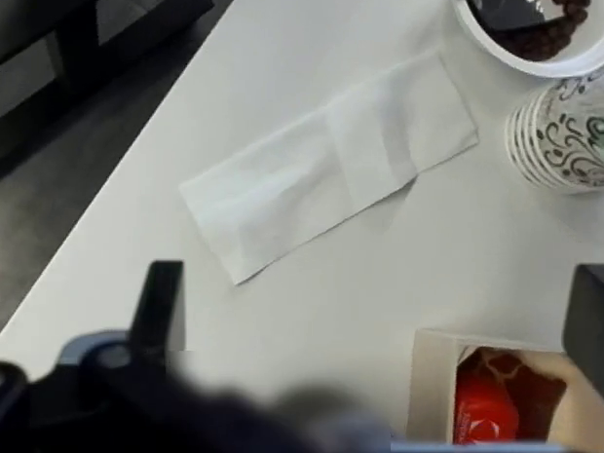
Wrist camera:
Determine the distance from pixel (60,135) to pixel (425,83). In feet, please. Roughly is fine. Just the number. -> 3
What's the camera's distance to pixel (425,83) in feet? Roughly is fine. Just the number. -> 2
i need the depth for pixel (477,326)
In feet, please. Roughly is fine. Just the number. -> 2
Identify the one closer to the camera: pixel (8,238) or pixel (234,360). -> pixel (234,360)
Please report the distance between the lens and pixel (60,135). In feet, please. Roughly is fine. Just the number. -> 4
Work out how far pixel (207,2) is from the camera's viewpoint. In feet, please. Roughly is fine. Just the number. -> 4
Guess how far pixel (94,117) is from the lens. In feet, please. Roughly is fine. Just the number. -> 4
